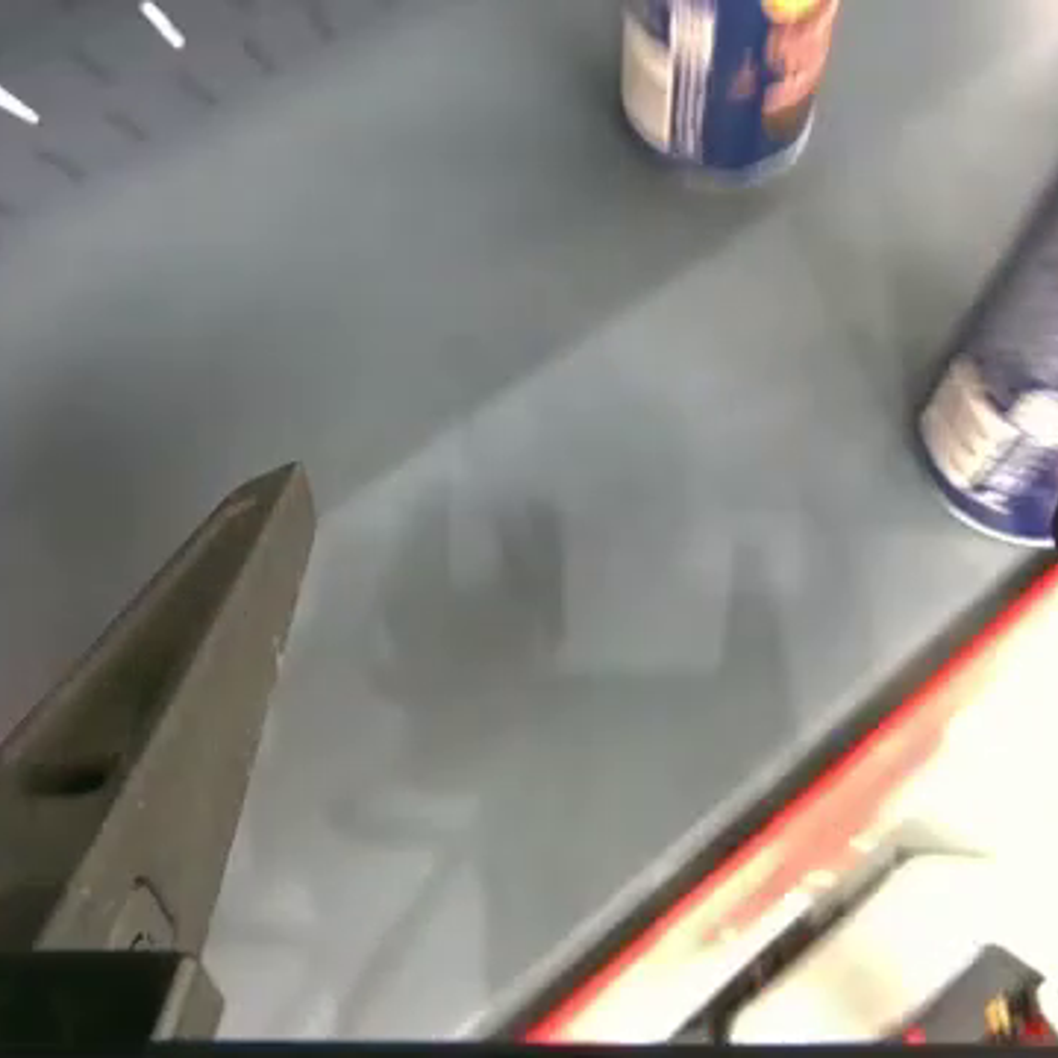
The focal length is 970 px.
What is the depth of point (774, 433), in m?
0.29
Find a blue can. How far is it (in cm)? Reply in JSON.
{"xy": [721, 57], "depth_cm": 27.9}
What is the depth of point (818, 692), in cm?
26.8
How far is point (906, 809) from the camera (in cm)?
26.9
